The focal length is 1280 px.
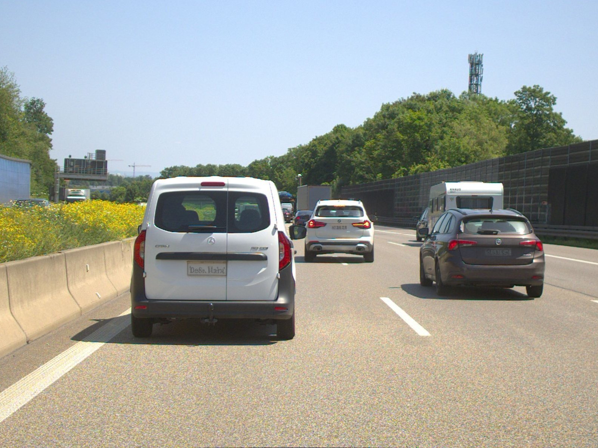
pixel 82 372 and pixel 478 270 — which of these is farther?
pixel 478 270

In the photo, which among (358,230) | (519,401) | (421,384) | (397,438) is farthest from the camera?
(358,230)

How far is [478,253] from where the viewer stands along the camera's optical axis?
20.2 meters

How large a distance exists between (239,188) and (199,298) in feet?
3.84

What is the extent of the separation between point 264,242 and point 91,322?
374 centimetres

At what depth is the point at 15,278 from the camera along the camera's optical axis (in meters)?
13.1

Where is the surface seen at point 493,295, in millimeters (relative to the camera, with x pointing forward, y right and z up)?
(21482, 3266, -1191)

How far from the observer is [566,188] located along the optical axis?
67508mm

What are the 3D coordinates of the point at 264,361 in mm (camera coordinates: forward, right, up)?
(12258, -335, -1307)

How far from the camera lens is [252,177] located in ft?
43.0

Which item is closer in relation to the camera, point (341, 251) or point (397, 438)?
point (397, 438)

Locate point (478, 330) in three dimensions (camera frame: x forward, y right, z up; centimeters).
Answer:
(1558, 218, -129)

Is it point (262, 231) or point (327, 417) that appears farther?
point (262, 231)

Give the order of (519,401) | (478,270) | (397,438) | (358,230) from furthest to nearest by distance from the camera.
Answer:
(358,230) → (478,270) → (519,401) → (397,438)

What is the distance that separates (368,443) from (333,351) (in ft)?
16.3

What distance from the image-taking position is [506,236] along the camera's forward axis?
66.4ft

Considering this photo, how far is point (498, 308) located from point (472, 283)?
53.8 inches

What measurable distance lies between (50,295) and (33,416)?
596 centimetres

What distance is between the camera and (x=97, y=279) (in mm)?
18320

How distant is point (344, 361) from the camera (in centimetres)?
1232

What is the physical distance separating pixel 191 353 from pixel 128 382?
2149 mm

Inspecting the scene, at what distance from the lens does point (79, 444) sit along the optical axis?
7.98 m

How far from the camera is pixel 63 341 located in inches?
536
